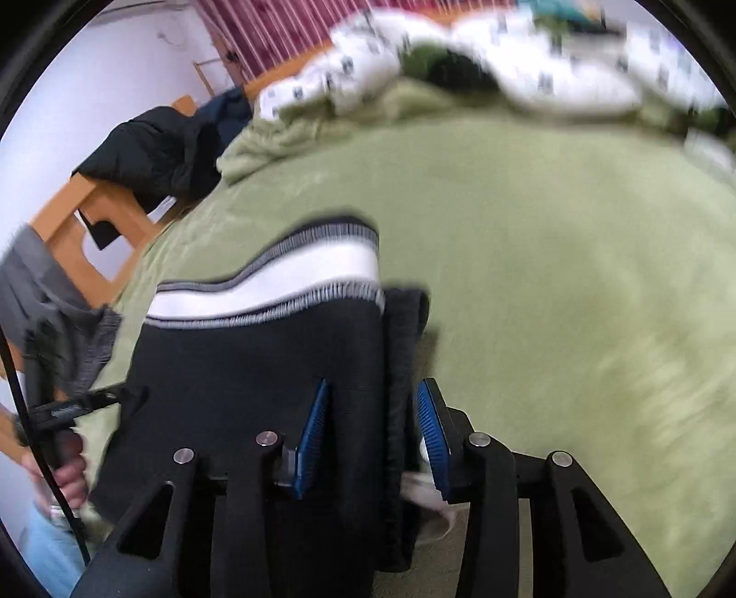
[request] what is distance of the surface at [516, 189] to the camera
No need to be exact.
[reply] 25 cm
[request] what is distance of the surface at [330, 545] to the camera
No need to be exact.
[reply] 8 cm
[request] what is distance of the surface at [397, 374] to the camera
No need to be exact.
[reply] 13 cm
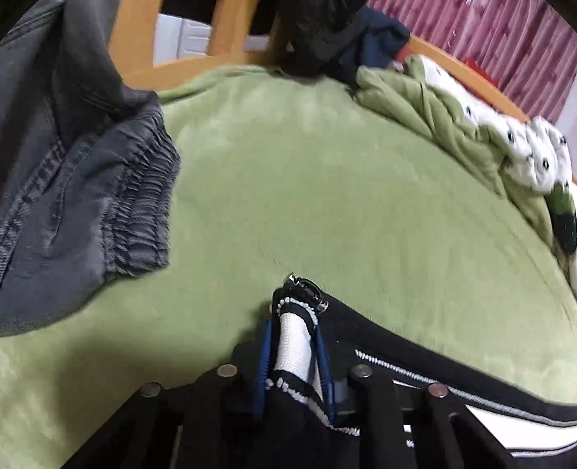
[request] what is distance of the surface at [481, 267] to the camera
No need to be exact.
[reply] 24 cm
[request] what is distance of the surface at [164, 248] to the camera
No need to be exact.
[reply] 15 cm
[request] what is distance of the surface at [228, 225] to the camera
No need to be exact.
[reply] 18 cm
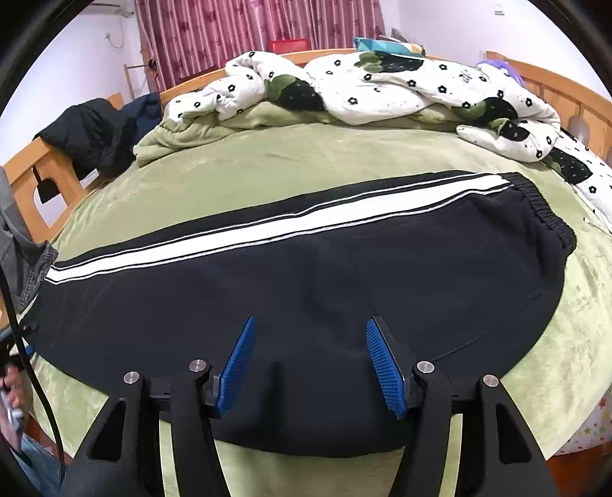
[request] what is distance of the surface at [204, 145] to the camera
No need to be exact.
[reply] 64 cm
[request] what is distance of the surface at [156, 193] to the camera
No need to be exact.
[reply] 45 cm
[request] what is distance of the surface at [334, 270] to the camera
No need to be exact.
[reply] 22 cm
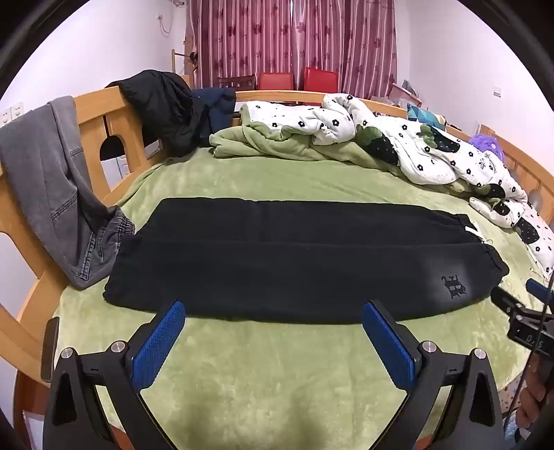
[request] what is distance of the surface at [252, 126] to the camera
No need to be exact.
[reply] 76 cm
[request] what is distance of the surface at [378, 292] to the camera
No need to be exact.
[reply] 31 cm
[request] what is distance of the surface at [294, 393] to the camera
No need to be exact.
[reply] 22 cm
